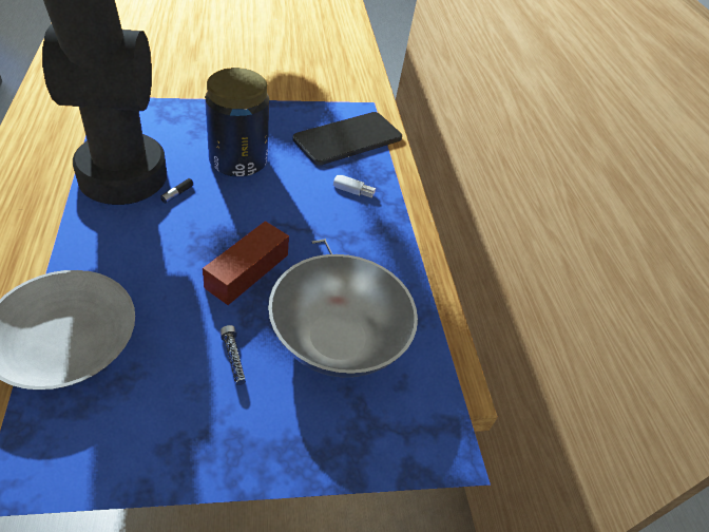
1. camera to the bowl at 342,315 distance pls
Give it in cm. Answer in JSON.
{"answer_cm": 56.8}
2. Is the bolt at 233,355 at a shallower depth than the plug at 353,186? Answer in JSON.
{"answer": true}
3. How big is the depth gap between the point at 706,467 and the block at 245,262? Give it in cm. Answer in JSON.
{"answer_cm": 11.5}
4. I want to know how far the point at 92,195 is from the camera. Give it in cm. Answer in JSON.
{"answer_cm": 62.4}
5. How far into the scene is the point at 352,226, counting from the camera? Give it in cm. Answer in JSON.
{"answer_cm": 66.3}
